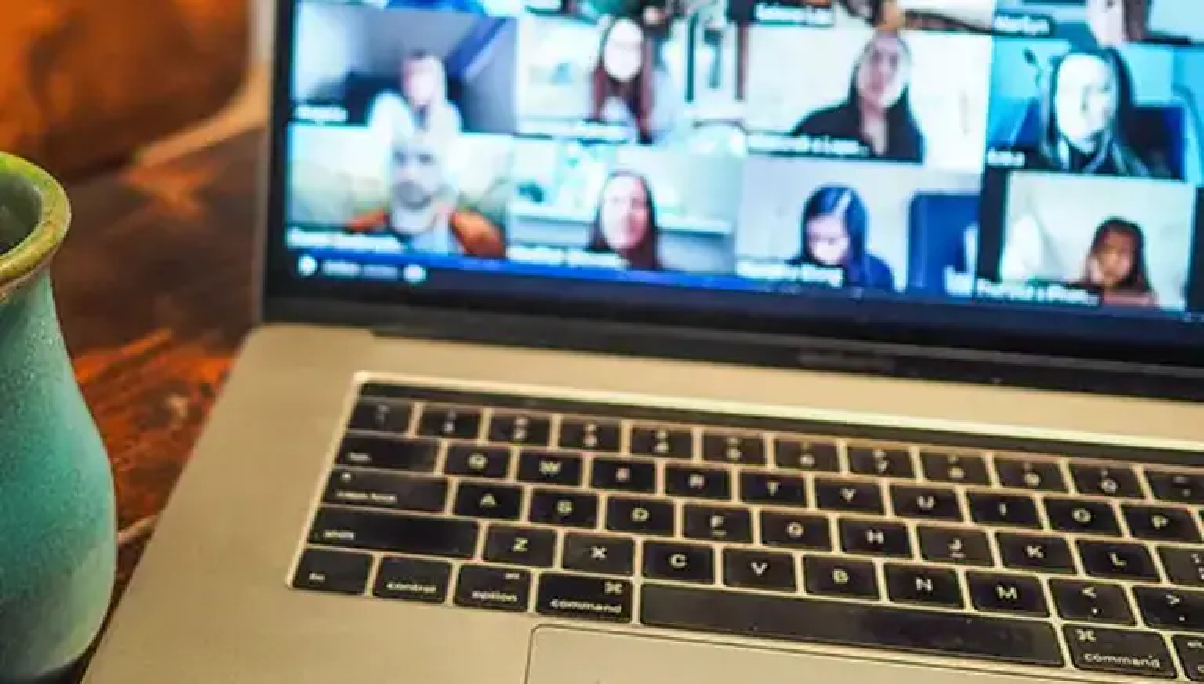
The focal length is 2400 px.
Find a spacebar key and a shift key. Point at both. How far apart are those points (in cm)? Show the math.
Spacebar key: at (850, 625), depth ≈ 54.6 cm
Shift key: at (395, 532), depth ≈ 56.6 cm
Offset in the image plane ≈ 10.7 cm
Depth offset = 56.6 − 54.6 = 2.0 cm
Distance = √(offset in the image plane² + depth offset²) = √(10.7² + 2.0²) = 10.9 cm
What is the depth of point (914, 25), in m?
0.61
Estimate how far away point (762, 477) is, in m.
0.59
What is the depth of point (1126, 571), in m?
0.56
